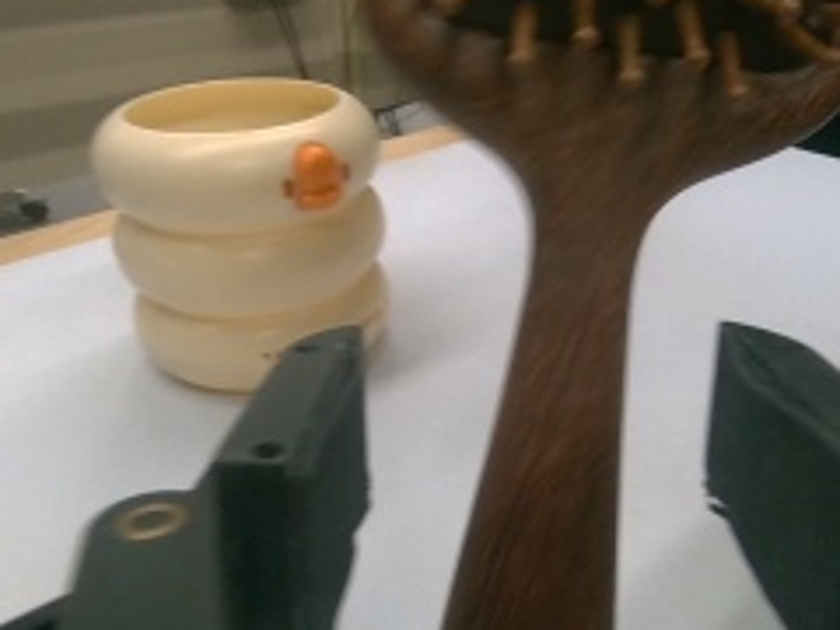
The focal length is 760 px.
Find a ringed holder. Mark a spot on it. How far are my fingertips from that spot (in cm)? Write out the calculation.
Where the fingertips would meet: pixel (528, 389), depth: about 11.4 cm
Ringed holder: pixel (239, 236), depth: about 26.0 cm
Ahead = object depth - fingertip depth = 26.0 - 11.4 = 14.6 cm
Right of the fingertips: about -8.6 cm
Down from the fingertips: about -4.3 cm
Distance = sqrt(ahead^2 + right^2 + down^2) = sqrt(14.6^2 + (-8.6)^2 + (-4.3)^2) = 17.5 cm
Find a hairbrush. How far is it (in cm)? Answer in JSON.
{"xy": [561, 407], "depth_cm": 12.1}
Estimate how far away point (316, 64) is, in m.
1.58
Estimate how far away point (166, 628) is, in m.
0.06
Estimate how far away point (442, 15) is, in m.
0.11
